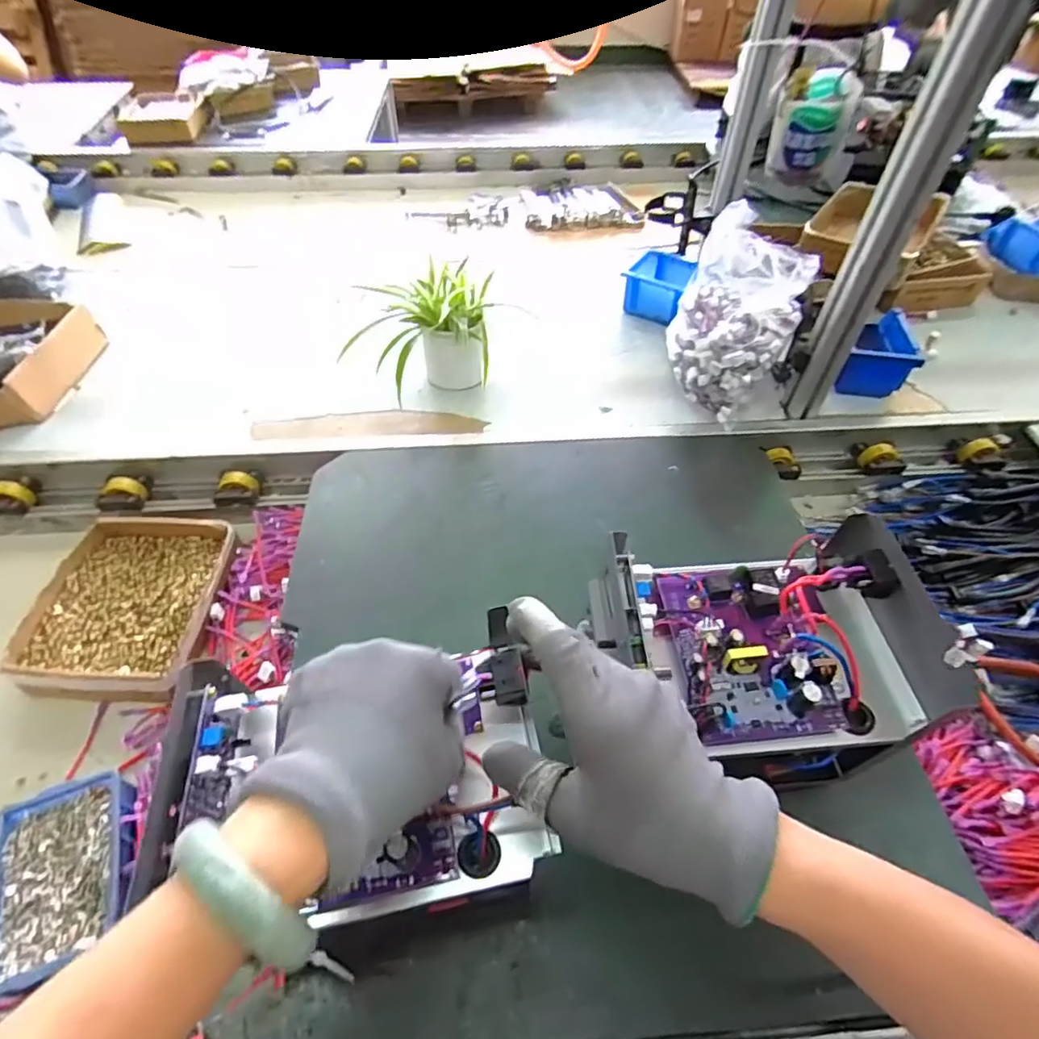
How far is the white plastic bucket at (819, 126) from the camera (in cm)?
51.0
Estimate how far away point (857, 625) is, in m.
0.362
